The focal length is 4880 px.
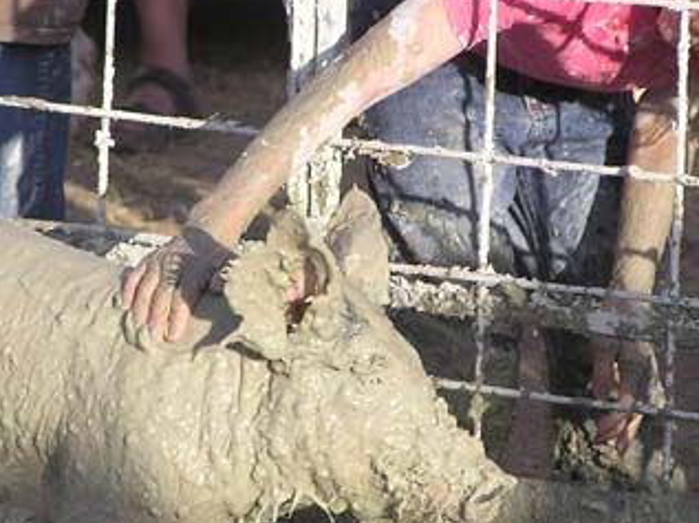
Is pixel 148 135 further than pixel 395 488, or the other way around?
pixel 148 135

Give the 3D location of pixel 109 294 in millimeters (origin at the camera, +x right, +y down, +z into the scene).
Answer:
(-350, 48, 7104)

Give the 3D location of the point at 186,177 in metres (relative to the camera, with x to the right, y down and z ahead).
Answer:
(-0.49, -0.25, 14.70)

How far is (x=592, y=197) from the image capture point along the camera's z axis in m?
8.63

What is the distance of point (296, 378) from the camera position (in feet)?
22.2

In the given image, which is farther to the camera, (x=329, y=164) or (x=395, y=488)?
(x=329, y=164)

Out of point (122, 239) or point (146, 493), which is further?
point (122, 239)

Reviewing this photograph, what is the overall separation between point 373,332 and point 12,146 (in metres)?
2.83

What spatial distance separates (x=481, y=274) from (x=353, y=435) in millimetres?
1354

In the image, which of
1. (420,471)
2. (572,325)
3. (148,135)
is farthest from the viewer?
(148,135)

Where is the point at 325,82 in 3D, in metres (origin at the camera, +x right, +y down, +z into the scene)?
(-0.04, -0.28, 7.51)

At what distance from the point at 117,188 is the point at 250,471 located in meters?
7.54

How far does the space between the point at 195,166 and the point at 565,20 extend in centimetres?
707

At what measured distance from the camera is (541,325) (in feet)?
26.4

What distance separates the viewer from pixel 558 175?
857 cm

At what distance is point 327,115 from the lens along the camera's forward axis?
24.4ft

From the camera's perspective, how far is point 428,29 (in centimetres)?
773

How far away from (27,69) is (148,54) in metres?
5.01

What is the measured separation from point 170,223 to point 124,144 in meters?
1.42

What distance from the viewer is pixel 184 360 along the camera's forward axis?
6.89 m

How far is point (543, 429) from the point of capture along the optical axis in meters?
10.8

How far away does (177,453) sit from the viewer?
6.85 meters

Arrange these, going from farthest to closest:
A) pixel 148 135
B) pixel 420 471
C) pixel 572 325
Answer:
pixel 148 135
pixel 572 325
pixel 420 471
